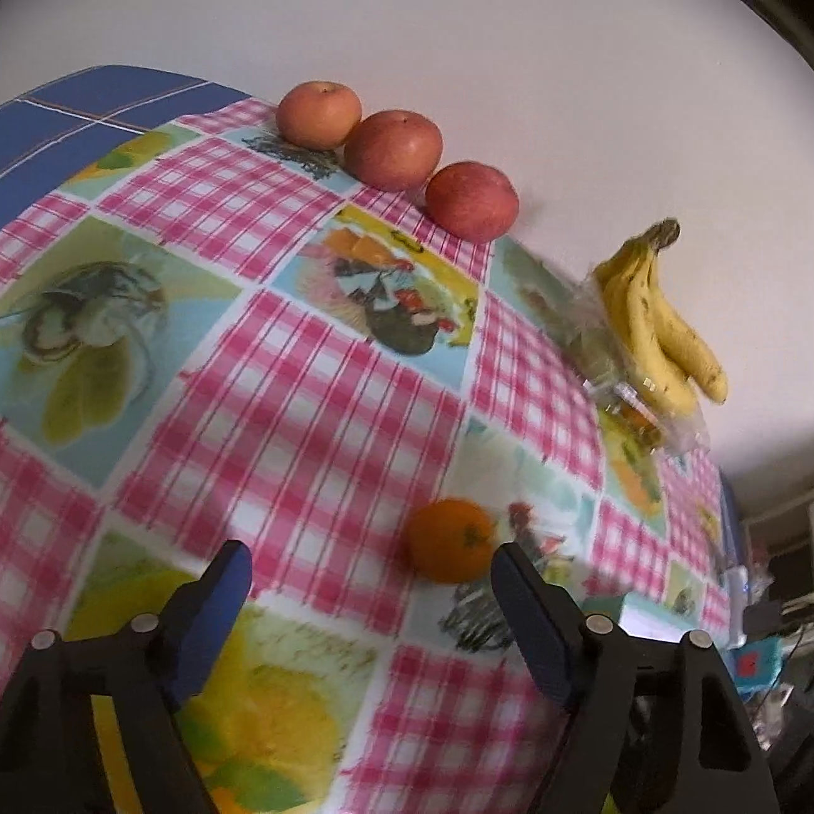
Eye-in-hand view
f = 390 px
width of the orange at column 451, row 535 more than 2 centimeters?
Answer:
yep
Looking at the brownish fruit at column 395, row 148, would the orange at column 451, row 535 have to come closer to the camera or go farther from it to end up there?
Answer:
farther
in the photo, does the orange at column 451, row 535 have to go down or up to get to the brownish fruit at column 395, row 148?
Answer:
up
